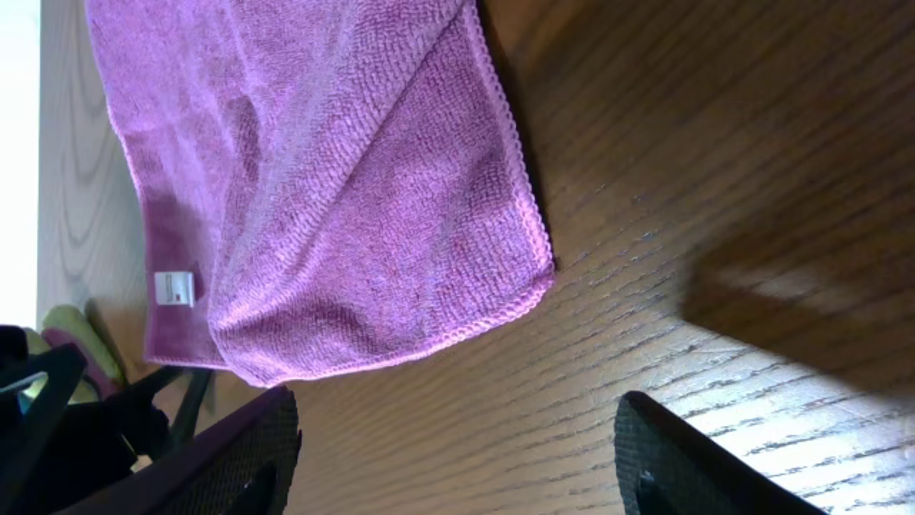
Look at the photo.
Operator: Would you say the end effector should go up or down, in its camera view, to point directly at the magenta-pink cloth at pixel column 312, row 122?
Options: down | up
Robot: up
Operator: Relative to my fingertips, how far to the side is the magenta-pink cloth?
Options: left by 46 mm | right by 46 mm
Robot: left by 46 mm
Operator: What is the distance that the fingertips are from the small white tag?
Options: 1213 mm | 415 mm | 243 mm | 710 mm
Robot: 243 mm
